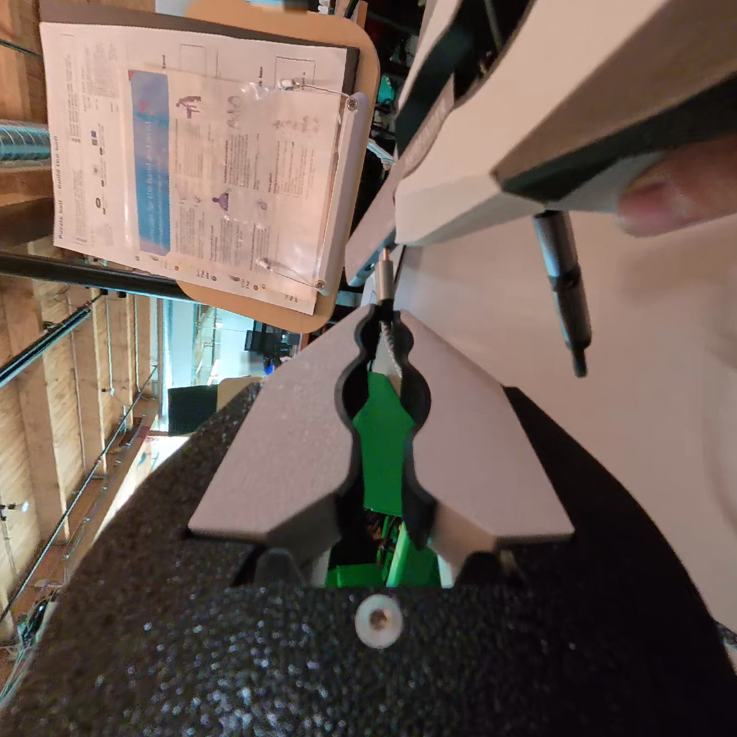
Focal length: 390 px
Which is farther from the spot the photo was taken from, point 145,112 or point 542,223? Point 145,112.
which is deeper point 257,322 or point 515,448 Looks like point 257,322.
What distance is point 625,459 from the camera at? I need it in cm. Maybe 17.2 centimetres.
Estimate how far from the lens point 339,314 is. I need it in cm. Its depth is about 98.6 centimetres.
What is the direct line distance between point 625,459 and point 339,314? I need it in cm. Roughly 85.4 centimetres.
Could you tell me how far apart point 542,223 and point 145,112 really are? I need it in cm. Best guess: 56.3 centimetres.
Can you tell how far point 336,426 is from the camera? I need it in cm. Around 8.5 centimetres.
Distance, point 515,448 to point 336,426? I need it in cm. It comes to 3.8 centimetres.
